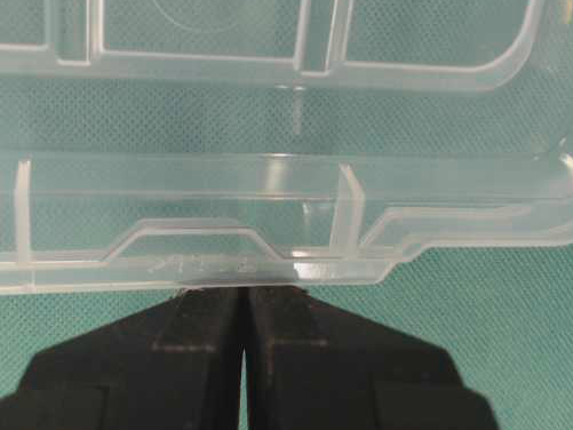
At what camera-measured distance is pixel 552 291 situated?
0.698 feet

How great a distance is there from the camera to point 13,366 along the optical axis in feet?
0.63

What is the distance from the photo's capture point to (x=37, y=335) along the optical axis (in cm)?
19.2

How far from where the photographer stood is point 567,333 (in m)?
0.22

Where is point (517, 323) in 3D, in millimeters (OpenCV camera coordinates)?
(66, 31, 214)

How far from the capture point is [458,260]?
203 millimetres

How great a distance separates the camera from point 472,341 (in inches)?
8.41

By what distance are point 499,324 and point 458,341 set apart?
13 millimetres

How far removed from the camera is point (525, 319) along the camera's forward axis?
0.21m

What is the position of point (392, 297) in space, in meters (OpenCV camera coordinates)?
(0.029, 0.022, 0.203)

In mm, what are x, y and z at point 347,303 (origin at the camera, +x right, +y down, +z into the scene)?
(16, 24, 201)

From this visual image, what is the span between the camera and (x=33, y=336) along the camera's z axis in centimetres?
19.2

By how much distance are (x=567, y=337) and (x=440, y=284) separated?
1.79 inches

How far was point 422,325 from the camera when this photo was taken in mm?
208
